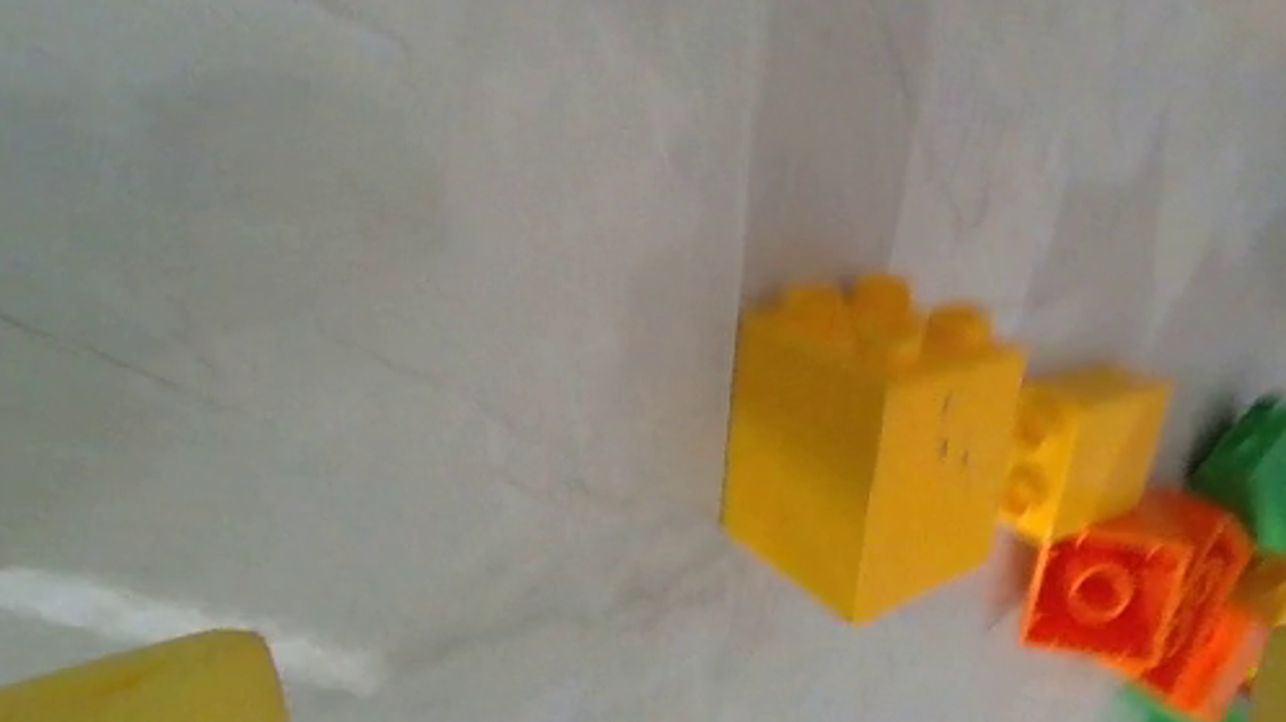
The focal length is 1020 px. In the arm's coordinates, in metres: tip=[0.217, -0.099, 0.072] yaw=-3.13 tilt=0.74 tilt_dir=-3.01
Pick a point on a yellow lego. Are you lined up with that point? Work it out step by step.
Yellow lego: at (870, 464)
Going straight down, the gripper lands at: (466, 450)
Error right in the image ≈ 0.043 m
Error up in the image ≈ -0.005 m
Image right, in the arm's axes = (cos(yaw), sin(yaw)) = (cos(-3.13), sin(-3.13)) = (-1.000, -0.012)
Image up, in the arm's axes = (-sin(yaw), cos(yaw)) = (0.012, -1.000)
Move = error right * image right + error up * image up = 0.043 * (-1.000, -0.012) + (-0.005) * (0.012, -1.000) = (-0.043, 0.004) m
Goal = tip + move = (0.217, -0.099) + (-0.043, 0.004) = (0.174, -0.095) m
Length of the move = sqrt((-0.043)^2 + 0.004^2) = 0.043 m
Lined up (within 0.02 m)? 0.043 >= 0.02, so no
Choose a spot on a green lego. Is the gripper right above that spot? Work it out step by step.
Green lego: at (1269, 464)
Going straight down, the gripper lands at: (466, 450)
Error right in the image ≈ 0.210 m
Error up in the image ≈ -0.074 m
Image right, in the arm's axes = (cos(yaw), sin(yaw)) = (cos(-3.13), sin(-3.13)) = (-1.000, -0.012)
Image up, in the arm's axes = (-sin(yaw), cos(yaw)) = (0.012, -1.000)
Move = error right * image right + error up * image up = 0.210 * (-1.000, -0.012) + (-0.074) * (0.012, -1.000) = (-0.211, 0.071) m
Goal = tip + move = (0.217, -0.099) + (-0.211, 0.071) = (0.006, -0.028) m
Length of the move = sqrt((-0.211)^2 + 0.071^2) = 0.223 m
Lined up (within 0.02 m)? 0.223 >= 0.02, so no
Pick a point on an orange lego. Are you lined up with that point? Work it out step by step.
Orange lego: at (1121, 593)
Going straight down, the gripper lands at: (466, 450)
Error right in the image ≈ 0.138 m
Error up in the image ≈ -0.080 m
Image right, in the arm's axes = (cos(yaw), sin(yaw)) = (cos(-3.13), sin(-3.13)) = (-1.000, -0.012)
Image up, in the arm's axes = (-sin(yaw), cos(yaw)) = (0.012, -1.000)
Move = error right * image right + error up * image up = 0.138 * (-1.000, -0.012) + (-0.080) * (0.012, -1.000) = (-0.139, 0.078) m
Goal = tip + move = (0.217, -0.099) + (-0.139, 0.078) = (0.078, -0.021) m
Length of the move = sqrt((-0.139)^2 + 0.078^2) = 0.159 m
Lined up (within 0.02 m)? 0.159 >= 0.02, so no
